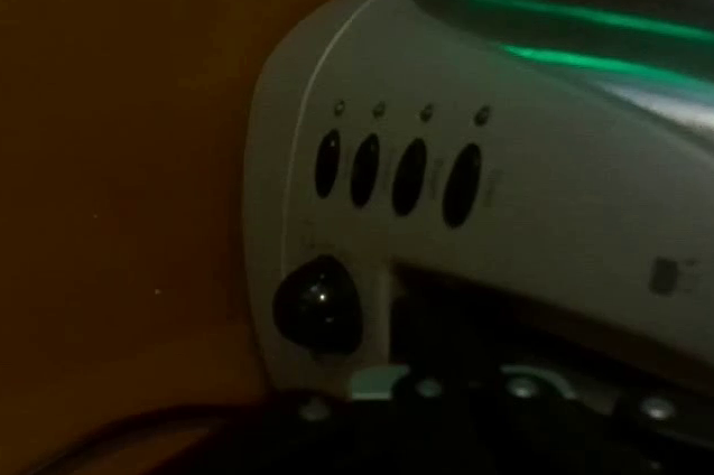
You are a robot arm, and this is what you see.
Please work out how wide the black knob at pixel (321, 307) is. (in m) 0.022
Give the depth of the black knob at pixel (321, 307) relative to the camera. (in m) 0.202
